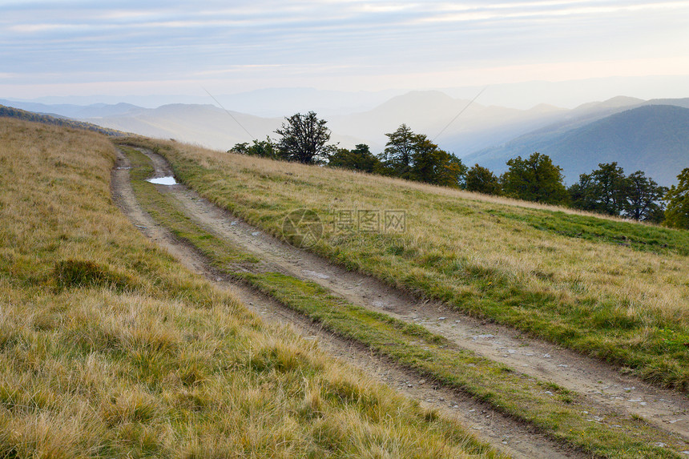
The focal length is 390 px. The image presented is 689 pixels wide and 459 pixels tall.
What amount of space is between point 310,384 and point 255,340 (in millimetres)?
1398

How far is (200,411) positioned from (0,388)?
5.97ft

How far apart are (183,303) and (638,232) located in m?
24.4

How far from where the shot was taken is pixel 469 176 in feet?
204

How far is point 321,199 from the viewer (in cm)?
2092

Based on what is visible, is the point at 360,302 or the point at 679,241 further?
the point at 679,241

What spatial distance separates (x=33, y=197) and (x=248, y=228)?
748cm

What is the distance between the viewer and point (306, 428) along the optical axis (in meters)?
3.78

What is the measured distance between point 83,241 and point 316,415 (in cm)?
910

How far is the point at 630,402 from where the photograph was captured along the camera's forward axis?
573 centimetres

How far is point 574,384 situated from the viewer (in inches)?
247

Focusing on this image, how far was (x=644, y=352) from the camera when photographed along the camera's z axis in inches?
265

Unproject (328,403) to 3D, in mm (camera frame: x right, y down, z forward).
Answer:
(-182, 1928, 4316)

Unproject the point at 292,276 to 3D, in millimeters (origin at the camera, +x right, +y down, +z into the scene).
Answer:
(-1523, 1372, 11297)

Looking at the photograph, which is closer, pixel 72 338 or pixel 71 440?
pixel 71 440

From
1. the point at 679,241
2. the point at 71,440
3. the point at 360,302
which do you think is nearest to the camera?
the point at 71,440

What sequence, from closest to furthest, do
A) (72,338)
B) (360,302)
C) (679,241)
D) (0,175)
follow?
(72,338) < (360,302) < (0,175) < (679,241)

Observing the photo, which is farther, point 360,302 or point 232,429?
point 360,302

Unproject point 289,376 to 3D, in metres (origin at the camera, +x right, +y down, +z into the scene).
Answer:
(-0.69, 1.84, 4.86)

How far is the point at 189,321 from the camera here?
6379mm

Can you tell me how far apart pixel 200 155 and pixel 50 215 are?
20.6 m

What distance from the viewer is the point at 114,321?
17.8 feet

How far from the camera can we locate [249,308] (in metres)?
9.06
